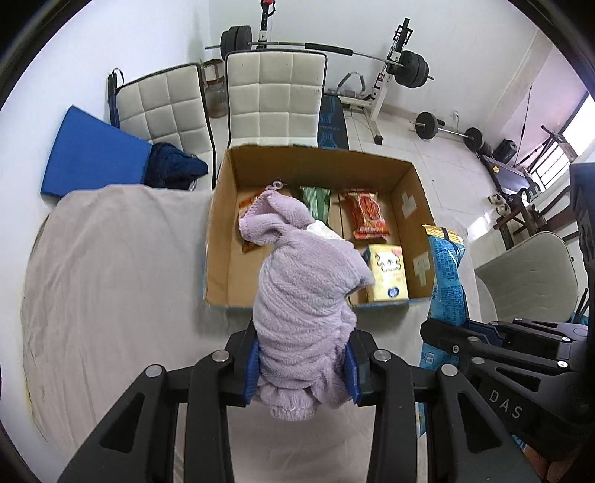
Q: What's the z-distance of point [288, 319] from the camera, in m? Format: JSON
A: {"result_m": 0.085}
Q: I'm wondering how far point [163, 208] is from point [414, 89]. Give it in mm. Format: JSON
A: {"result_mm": 2318}
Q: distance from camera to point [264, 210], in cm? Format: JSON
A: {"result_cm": 10.8}
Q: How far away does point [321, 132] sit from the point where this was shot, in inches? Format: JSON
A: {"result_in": 52.9}
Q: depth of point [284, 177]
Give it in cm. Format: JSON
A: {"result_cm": 40.2}
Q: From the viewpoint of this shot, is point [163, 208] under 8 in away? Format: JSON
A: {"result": false}
